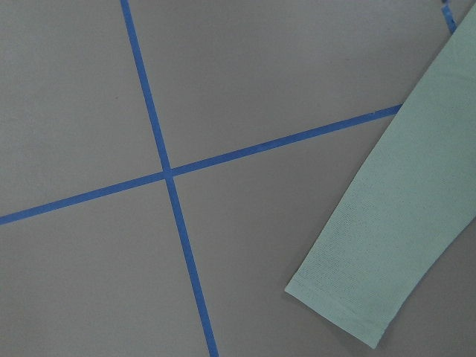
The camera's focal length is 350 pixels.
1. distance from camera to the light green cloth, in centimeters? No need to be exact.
41 cm
